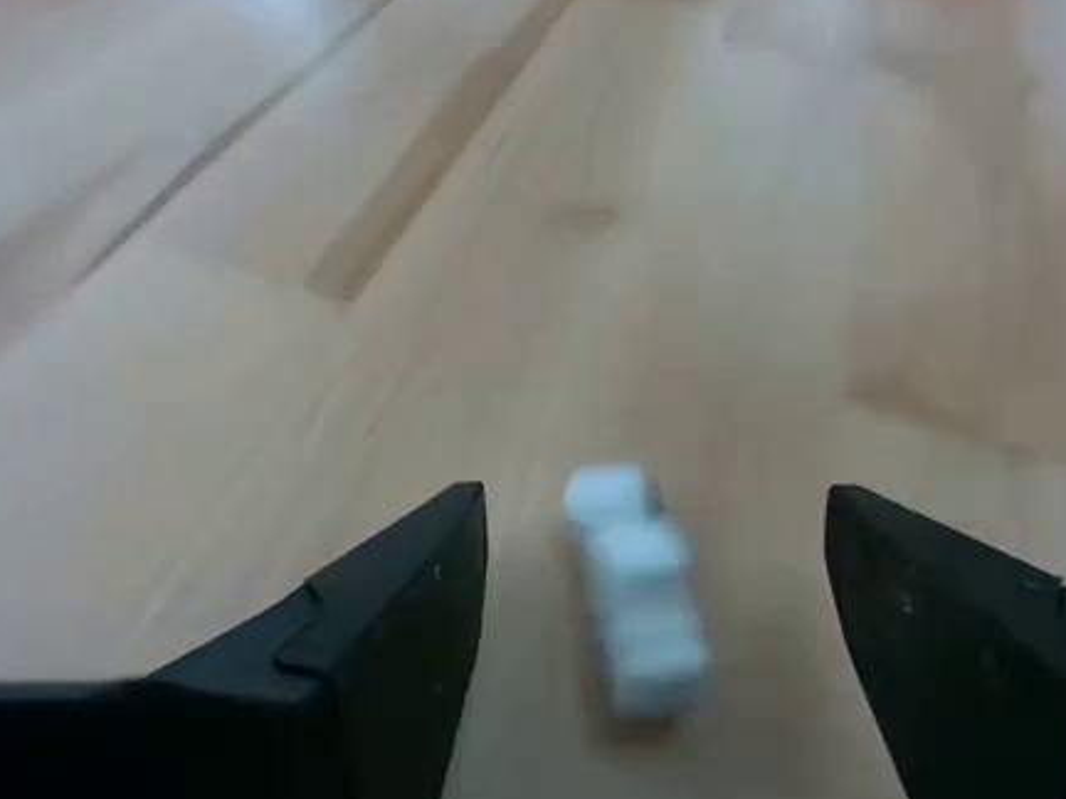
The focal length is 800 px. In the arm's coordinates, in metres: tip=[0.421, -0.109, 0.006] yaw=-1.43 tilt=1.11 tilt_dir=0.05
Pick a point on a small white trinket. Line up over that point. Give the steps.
Small white trinket: pixel (630, 590)
Spot straight below the gripper: (661, 519)
Error right in the picture: about -0.006 m
Error up in the picture: about -0.012 m
Picture right, in the arm's axes = (cos(yaw), sin(yaw)) = (cos(-1.43), sin(-1.43)) = (0.140, -0.990)
Picture up, in the arm's axes = (-sin(yaw), cos(yaw)) = (0.990, 0.140)
Move = error right * picture right + error up * picture up = -0.006 * (0.140, -0.990) + (-0.012) * (0.990, 0.140) = (-0.013, 0.004) m
Target = tip + move = (0.421, -0.109) + (-0.013, 0.004) = (0.408, -0.105) m
Length of the move = sqrt((-0.013)^2 + 0.004^2) = 0.014 m
Lined up to begin with (within 0.02 m)? 0.014 < 0.02, so yes
